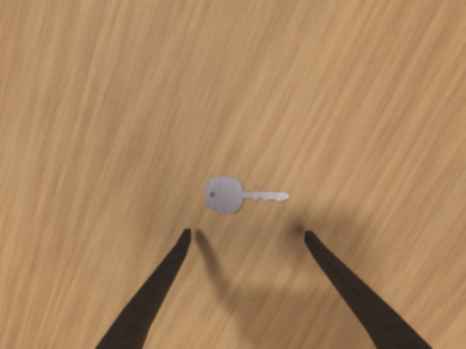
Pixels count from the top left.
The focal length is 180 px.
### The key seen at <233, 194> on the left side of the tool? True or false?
true

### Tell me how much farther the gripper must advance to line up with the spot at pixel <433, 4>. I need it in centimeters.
3.4 centimeters

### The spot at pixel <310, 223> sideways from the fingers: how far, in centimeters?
right: 4.8 centimeters

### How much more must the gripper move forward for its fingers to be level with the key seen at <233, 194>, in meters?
0.011 meters

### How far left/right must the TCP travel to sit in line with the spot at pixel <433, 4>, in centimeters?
right: 11.7 centimeters

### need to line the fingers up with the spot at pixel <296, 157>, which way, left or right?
right

